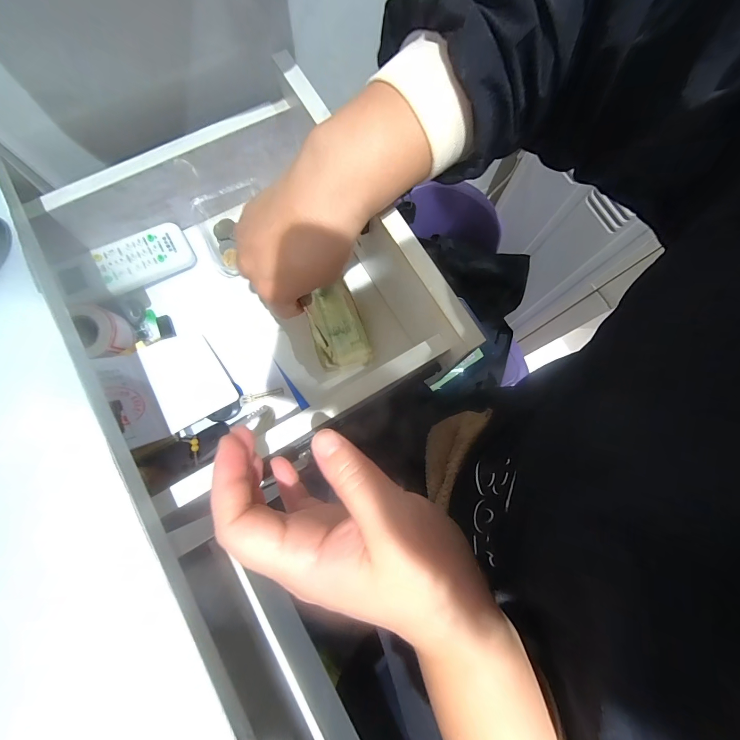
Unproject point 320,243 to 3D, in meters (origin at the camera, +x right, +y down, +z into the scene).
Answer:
(-0.032, -0.082, 0.217)

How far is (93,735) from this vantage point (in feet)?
2.160

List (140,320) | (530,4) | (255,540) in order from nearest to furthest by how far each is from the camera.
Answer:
(255,540) < (530,4) < (140,320)

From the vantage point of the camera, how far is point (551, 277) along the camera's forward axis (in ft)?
2.167

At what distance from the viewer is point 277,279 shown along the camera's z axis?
0.230 meters

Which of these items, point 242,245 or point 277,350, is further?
point 277,350

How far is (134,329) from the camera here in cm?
31.6

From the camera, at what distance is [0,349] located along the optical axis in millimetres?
662

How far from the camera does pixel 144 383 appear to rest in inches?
11.38

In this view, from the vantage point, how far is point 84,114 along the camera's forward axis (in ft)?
1.307

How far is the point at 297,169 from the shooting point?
199 millimetres

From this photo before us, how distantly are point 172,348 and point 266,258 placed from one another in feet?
0.504

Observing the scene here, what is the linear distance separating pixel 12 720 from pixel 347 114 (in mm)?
1067

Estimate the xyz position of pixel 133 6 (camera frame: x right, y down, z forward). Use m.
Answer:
(-0.246, -0.378, 0.348)

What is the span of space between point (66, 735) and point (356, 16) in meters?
1.191

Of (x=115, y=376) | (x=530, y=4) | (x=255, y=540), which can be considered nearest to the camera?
(x=255, y=540)

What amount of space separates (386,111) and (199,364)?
25.2 cm

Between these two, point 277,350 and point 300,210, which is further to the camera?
point 277,350

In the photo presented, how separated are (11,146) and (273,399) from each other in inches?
11.13

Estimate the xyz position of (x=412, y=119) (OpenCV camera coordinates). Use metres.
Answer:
(0.025, -0.145, 0.193)

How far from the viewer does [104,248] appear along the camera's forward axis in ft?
1.040

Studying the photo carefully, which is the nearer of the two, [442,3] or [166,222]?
[442,3]

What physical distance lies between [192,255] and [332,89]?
219mm
